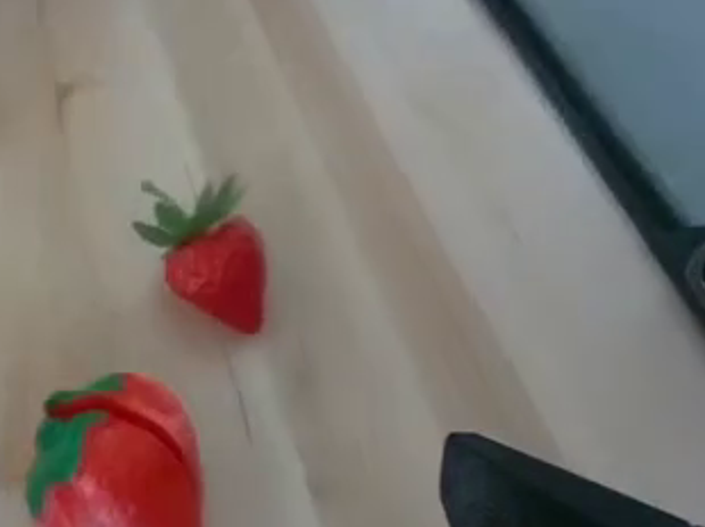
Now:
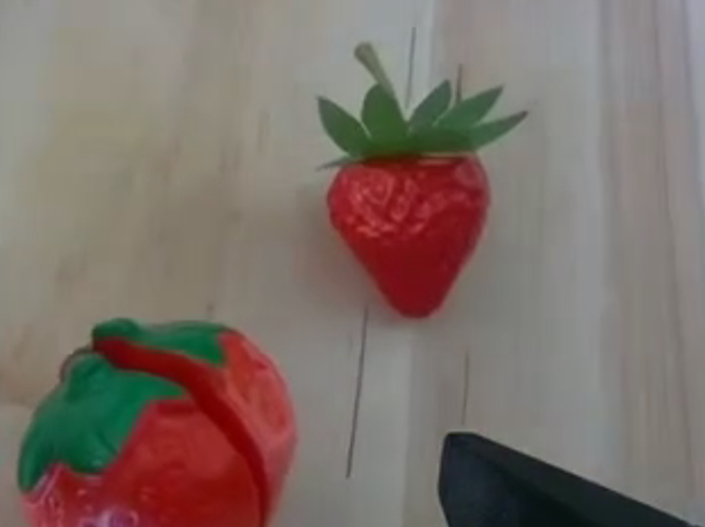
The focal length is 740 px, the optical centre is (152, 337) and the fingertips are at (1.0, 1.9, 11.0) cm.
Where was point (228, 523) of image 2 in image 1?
[167, 484]
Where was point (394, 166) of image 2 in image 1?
[193, 244]
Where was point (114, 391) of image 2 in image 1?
[68, 434]
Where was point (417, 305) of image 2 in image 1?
[250, 324]
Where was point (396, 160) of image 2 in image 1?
[192, 239]
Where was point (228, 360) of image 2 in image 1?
[127, 387]
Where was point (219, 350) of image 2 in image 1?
[120, 384]
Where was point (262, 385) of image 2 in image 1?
[156, 395]
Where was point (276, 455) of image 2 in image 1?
[181, 433]
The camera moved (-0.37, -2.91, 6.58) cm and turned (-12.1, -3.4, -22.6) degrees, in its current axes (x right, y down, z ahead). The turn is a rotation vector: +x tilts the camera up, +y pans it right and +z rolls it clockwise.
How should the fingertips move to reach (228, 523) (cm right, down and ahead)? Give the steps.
In image 1: (167, 484)
Lens distortion: small
Without the rotation = (167, 484) rotated by (12.1, 3.4, 22.6) degrees = (183, 333)
Shift in y = 333 - 523 = -190 px
Pixels from centre = 333 - 337 = -4 px
Depth = (focal length * move down - pixels from centre * move ahead) / shift = (740 * (-2.91) - (-4) * 6.58) / (-190) = (-2153.4 - (-26.32)) / (-190) = -2127.08 / (-190) = 11.2 cm
Right of the camera = (x - centre x) * depth / focal length = (228 - 152) * 11.2 / 740 = 1.2 cm
Down from the camera = (y - centre y) * depth / focal length = (523 - 337) * 11.2 / 740 = 2.8 cm
From the fingertips = (right, down, depth) - fingertips = (1.2, 2.8, 11.2) - (1.0, 1.9, 11.0) = (0.2, 0.9, 0.2) cm
Between the fingers? yes
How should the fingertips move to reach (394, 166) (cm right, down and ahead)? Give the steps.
In image 1: (193, 244)
Lens distortion: small
Without the rotation = (193, 244) rotated by (12.1, 3.4, 22.6) degrees = (305, 115)
Shift in x = 305 - 394 = -89 px
Pixels from centre = 305 - 152 = 153 px
Depth = (focal length * move right - pixels from centre * move ahead) / shift = (740 * (-0.37) - 153 * 6.58) / (-89) = (-273.8 - 1006.74) / (-89) = -1280.54 / (-89) = 14.4 cm
Right of the camera = (x - centre x) * depth / focal length = (394 - 152) * 14.4 / 740 = 4.7 cm
Down from the camera = (y - centre y) * depth / focal length = (166 - 337) * 14.4 / 740 = -3.3 cm
From the fingertips = (right, down, depth) - fingertips = (4.7, -3.3, 14.4) - (1.0, 1.9, 11.0) = (3.7, -5.2, 3.4) cm
Between the fingers? no
